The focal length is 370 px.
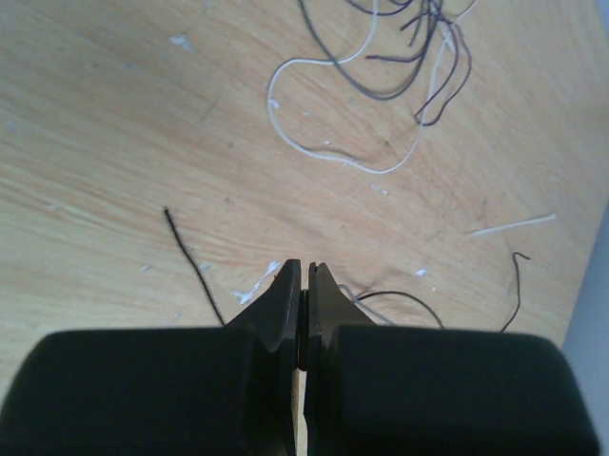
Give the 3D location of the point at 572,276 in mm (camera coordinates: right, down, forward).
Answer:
(488, 88, 673)

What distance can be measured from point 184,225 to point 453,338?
208mm

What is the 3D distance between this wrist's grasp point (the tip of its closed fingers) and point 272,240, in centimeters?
11.5

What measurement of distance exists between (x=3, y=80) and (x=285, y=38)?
0.155 metres

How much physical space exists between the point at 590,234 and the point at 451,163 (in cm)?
50.3

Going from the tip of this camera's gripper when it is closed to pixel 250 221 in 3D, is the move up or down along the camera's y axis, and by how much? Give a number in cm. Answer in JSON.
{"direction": "up", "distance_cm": 2.3}

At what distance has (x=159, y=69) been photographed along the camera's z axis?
199 mm

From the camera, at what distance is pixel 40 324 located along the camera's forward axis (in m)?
0.186

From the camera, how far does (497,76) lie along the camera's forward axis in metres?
0.404

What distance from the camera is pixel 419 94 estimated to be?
1.085ft

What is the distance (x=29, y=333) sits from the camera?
0.184 m

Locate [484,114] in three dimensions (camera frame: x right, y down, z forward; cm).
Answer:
(19.5, -12.5, 40.2)

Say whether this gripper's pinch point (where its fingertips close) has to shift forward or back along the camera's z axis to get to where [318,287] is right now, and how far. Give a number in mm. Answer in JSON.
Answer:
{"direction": "back", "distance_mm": 40}

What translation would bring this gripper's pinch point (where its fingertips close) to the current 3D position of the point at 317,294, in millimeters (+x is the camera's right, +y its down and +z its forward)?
(10, 0, -46)

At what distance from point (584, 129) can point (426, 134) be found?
41.7 cm

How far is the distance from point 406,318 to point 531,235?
0.282 metres

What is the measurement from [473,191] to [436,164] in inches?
3.18

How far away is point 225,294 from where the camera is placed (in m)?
0.248

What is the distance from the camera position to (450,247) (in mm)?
406

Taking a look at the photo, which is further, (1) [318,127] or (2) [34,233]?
(1) [318,127]

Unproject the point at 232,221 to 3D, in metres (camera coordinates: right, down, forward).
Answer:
(-0.047, -0.005, 0.242)

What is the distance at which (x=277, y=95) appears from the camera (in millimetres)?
245

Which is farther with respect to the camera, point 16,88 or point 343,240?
point 343,240

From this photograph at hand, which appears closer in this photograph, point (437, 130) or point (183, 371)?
point (183, 371)

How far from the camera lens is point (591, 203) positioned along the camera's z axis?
26.26 inches

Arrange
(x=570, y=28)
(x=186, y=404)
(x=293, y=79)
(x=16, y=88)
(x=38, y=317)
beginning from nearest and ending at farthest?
(x=186, y=404), (x=16, y=88), (x=38, y=317), (x=293, y=79), (x=570, y=28)

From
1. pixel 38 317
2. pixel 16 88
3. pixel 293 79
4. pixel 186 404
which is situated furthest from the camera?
pixel 293 79
